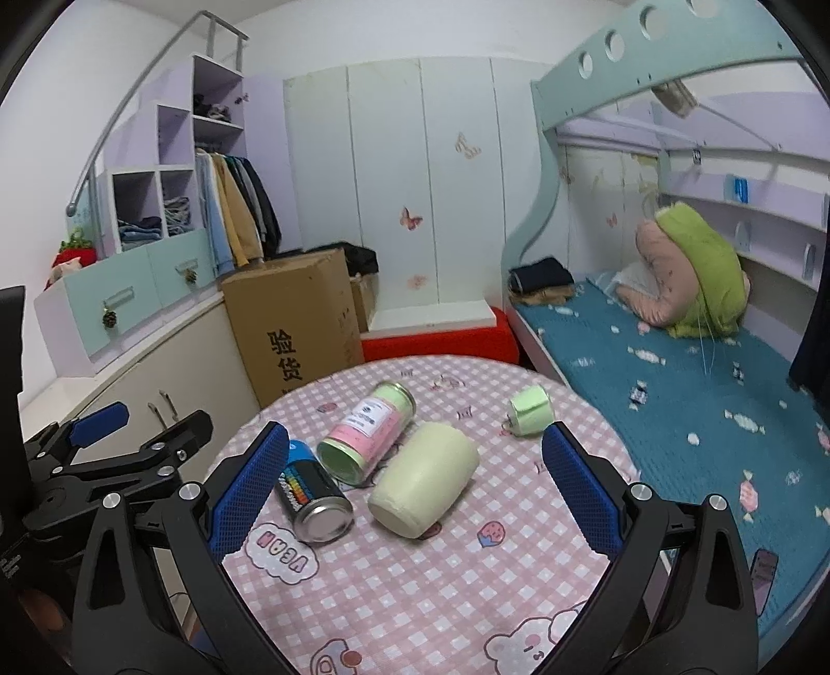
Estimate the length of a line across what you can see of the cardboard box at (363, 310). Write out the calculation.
True size ≈ 29.5 cm
Edge pixels: (363, 275), (363, 332)
Apparent size = 332 − 275 = 57 px
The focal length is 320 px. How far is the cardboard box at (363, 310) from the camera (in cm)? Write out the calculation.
Distance from the camera = focal length × true size ÷ apparent size = 320 × 29.5 ÷ 57 = 165.6 cm
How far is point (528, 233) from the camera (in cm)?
164.7
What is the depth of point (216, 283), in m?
1.19
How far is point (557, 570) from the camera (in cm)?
20.7
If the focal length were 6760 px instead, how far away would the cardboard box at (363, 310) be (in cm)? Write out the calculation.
Distance from the camera = focal length × true size ÷ apparent size = 6760 × 29.5 ÷ 57 = 3498.6 cm
